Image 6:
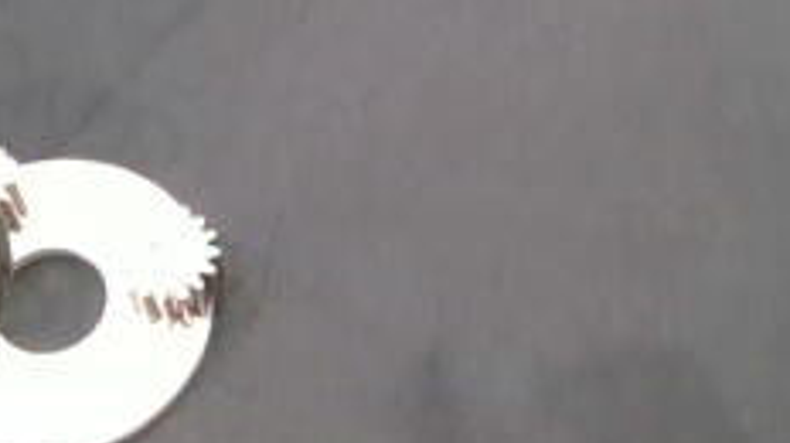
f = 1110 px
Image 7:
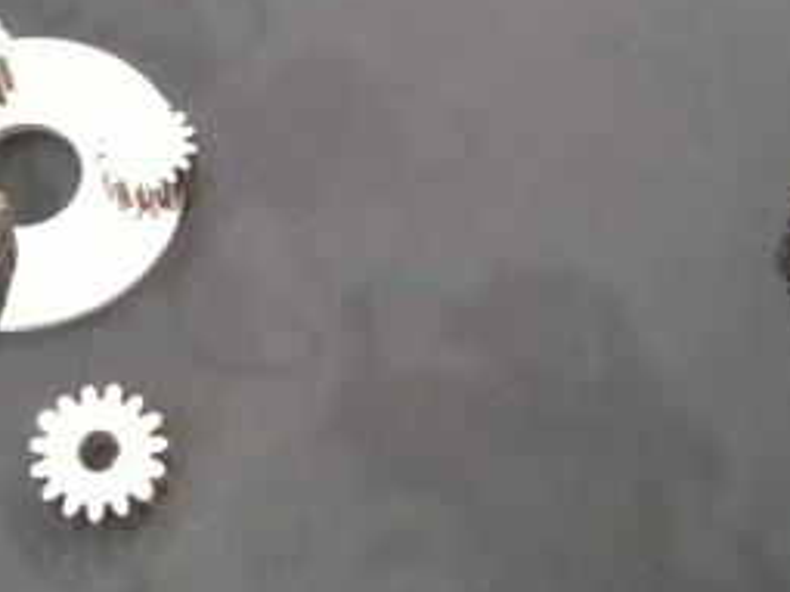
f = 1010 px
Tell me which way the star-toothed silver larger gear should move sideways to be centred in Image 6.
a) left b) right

b

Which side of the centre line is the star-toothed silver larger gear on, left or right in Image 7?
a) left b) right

a

